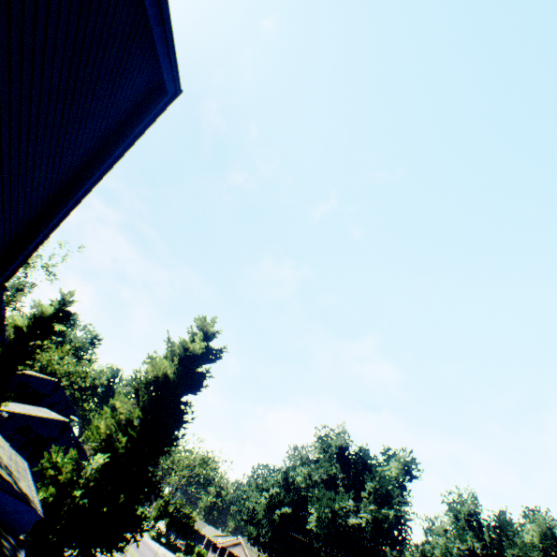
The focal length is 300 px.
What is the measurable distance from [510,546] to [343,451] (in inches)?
1207

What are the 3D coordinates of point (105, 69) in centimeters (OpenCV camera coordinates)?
(-303, -365, 507)

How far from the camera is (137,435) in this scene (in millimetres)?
18534

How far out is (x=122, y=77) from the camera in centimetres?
562

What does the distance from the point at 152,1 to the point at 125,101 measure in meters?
2.92

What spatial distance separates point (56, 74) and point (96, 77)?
894 mm

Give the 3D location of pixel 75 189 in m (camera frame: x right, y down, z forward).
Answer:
(-5.14, -2.25, 7.39)

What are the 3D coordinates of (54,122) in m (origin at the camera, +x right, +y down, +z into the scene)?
(-3.96, -2.76, 5.12)

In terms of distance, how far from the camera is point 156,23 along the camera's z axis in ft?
14.6

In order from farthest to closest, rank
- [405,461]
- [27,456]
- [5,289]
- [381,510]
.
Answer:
[405,461]
[381,510]
[27,456]
[5,289]

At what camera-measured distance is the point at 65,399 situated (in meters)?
42.1

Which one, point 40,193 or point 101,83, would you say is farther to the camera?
point 40,193

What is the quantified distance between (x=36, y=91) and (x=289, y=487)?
4667 cm

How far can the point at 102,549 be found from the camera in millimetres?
14915

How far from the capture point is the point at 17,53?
3562 mm

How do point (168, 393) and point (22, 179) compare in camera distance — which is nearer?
point (22, 179)

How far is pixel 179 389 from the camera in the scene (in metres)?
20.0

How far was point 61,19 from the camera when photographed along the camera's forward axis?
366cm

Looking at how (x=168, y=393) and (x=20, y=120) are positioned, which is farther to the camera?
(x=168, y=393)

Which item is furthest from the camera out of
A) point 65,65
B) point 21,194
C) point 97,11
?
point 21,194

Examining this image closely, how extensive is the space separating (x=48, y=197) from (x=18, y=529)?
7.48 metres

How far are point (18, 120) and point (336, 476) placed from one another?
47.7m

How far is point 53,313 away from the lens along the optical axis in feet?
101
